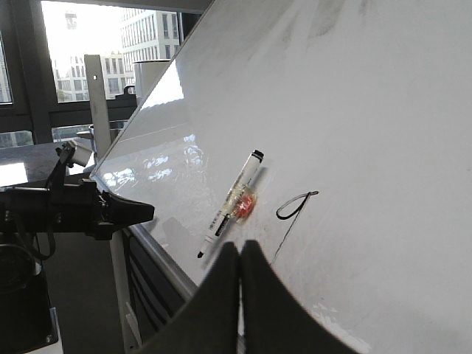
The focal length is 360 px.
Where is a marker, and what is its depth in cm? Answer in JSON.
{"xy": [225, 213], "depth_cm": 40.1}
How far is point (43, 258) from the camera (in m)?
0.449
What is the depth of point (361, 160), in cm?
32.8
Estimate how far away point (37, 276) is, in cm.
45.2
